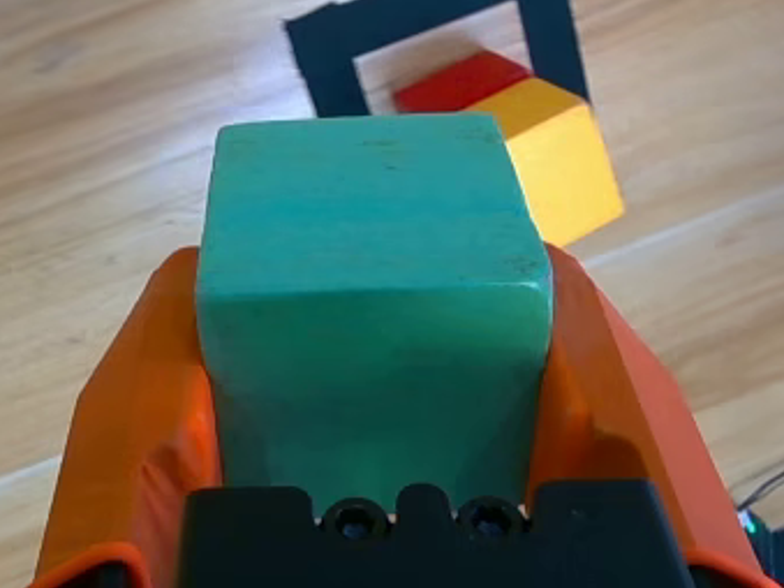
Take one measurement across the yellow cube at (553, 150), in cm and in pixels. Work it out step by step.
True span ≈ 5.0 cm
Endpoints: (516, 86), (597, 226)
Span in pixels = sqrt((597 - 516)^2 + (226 - 86)^2) = 162 px
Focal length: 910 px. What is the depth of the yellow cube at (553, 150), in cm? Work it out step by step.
Distance = focal length * true span / span in pixels = 910 * 5.0 / 162 = 28.1 cm
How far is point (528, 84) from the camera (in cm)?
28.8
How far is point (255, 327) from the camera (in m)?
0.107
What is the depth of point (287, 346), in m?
0.109
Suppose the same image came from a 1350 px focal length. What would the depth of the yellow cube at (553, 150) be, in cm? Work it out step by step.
Distance = focal length * true span / span in pixels = 1350 * 5.0 / 162 = 41.7 cm
